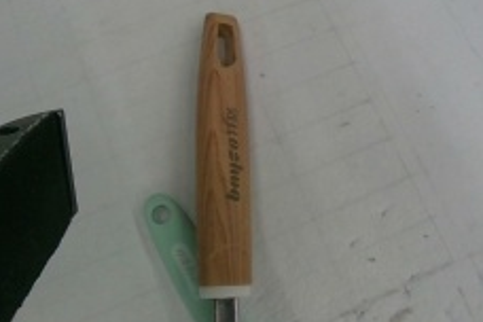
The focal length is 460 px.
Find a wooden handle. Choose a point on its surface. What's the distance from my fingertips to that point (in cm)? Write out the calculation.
Where the fingertips would meet: pixel (278, 134), depth ≈ 11.2 cm
Wooden handle: pixel (223, 162), depth ≈ 18.3 cm
Ahead = object depth - fingertip depth = 18.3 - 11.2 = 7.1 cm
Right of the fingertips ≈ -1.6 cm
Down from the fingertips ≈ 1.5 cm
Distance = √(ahead² + right² + down²) = √(7.1² + (-1.6)² + 1.5²) = 7.4 cm
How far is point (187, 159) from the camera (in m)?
0.201
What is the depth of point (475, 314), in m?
0.185
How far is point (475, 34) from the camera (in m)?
0.222
